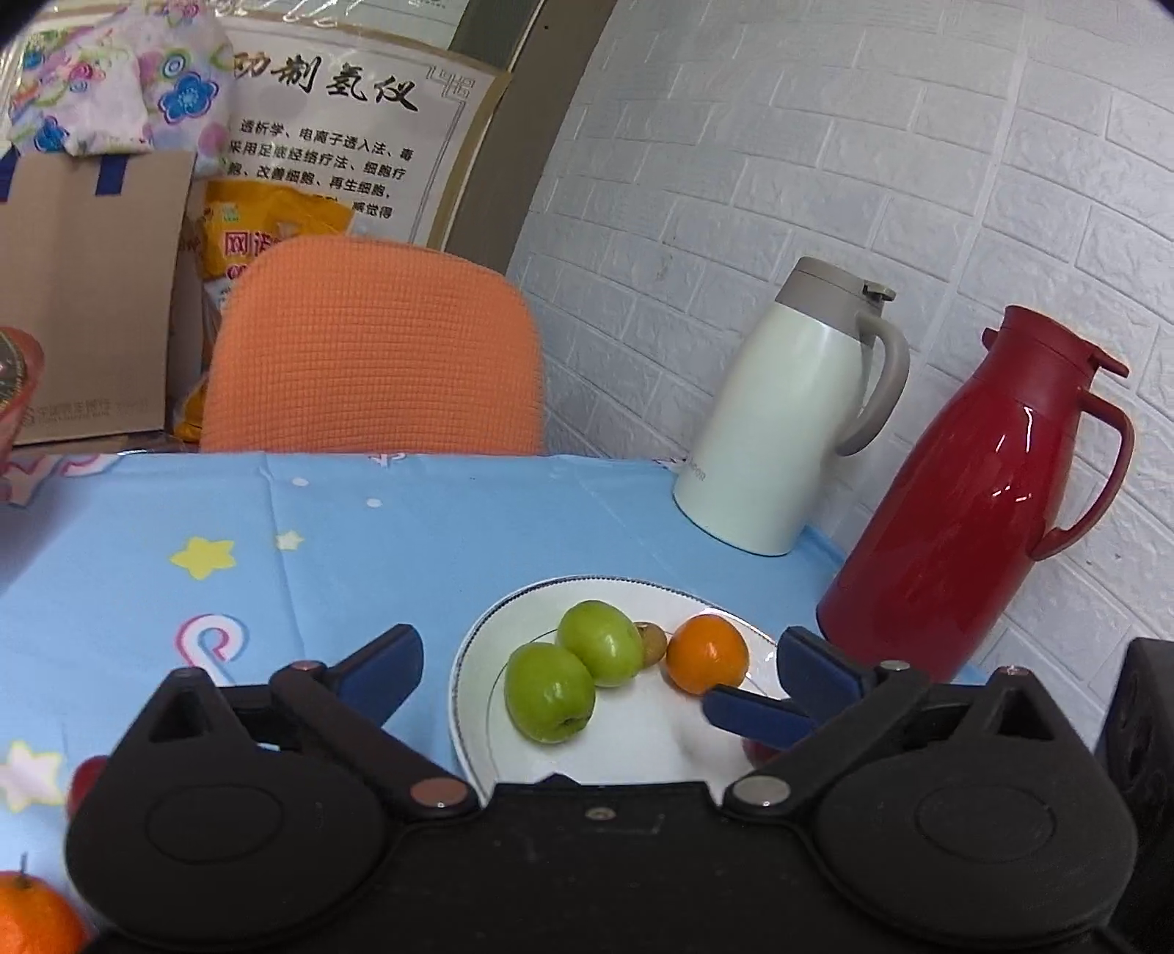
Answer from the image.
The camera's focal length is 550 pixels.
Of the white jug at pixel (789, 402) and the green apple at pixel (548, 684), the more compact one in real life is the green apple.
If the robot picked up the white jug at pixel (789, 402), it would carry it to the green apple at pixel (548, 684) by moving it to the left in the frame.
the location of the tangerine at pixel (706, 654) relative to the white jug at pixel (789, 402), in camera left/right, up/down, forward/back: 10 cm left, 16 cm down and 16 cm back
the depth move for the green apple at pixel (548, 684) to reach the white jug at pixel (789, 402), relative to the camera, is farther
